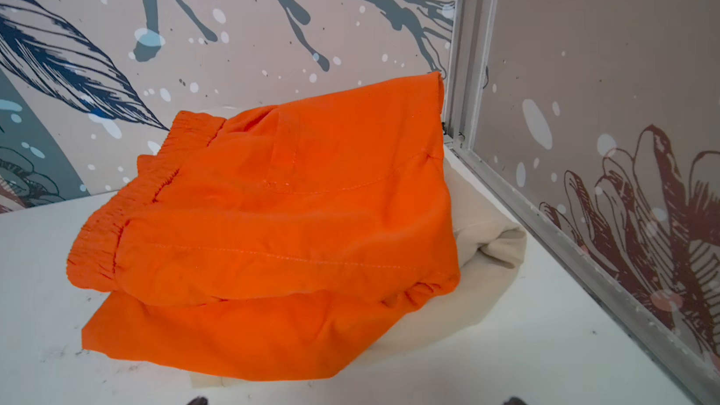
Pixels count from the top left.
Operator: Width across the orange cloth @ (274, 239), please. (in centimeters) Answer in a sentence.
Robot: To fit around the orange cloth @ (274, 239), the fingers should spread 25.4 cm.
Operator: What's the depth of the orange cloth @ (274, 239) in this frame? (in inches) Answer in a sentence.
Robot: From the lens, the orange cloth @ (274, 239) is about 6.7 in away.
